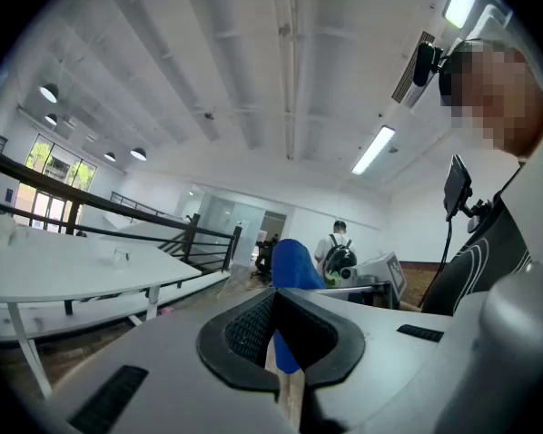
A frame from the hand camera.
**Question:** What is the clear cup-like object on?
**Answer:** The white table

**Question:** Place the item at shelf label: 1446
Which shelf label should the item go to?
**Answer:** The item should go to shelf label 1446.

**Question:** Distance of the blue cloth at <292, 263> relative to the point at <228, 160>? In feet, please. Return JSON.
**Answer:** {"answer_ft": 15.7}

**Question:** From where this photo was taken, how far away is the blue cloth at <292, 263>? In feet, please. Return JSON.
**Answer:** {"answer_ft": 0.5}

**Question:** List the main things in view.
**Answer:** People, backpack, white table, railing, ceiling lights, blue object, gripper

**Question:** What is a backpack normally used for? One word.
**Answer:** Carrying

